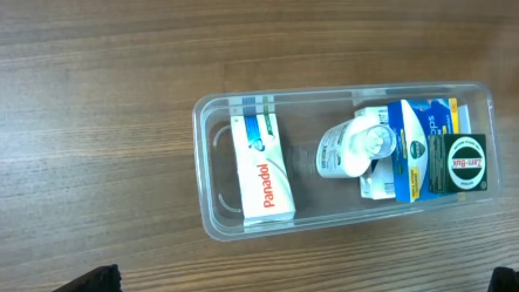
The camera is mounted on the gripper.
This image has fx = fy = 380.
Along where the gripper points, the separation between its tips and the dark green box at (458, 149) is 11.2 in.
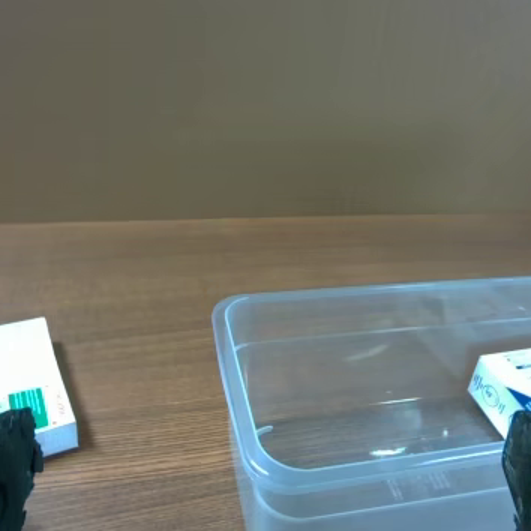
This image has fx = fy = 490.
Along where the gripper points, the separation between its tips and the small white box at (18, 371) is 7.2 in.
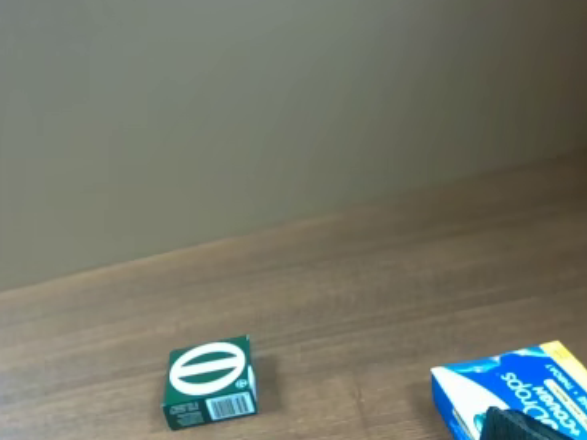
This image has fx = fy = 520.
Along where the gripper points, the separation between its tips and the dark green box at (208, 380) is 8.9 in.
